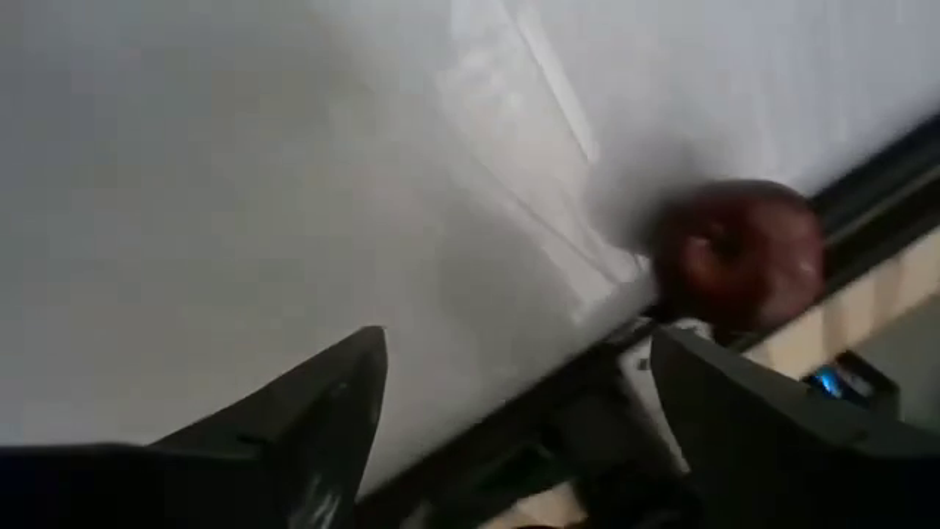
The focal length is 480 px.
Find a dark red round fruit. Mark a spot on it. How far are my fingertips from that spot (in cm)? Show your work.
Where the fingertips would meet: pixel (521, 348), depth ≈ 10.9 cm
Dark red round fruit: pixel (739, 234), depth ≈ 20.1 cm
Forward = object depth - fingertip depth = 20.1 - 10.9 = 9.2 cm
Right of the fingertips ≈ 10.1 cm
Down from the fingertips ≈ -3.2 cm
Total distance = √(forward² + right² + down²) = √(9.2² + 10.1² + (-3.2)²) = 14.0 cm
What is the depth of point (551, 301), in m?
0.245
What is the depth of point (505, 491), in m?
0.282
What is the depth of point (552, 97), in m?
0.188
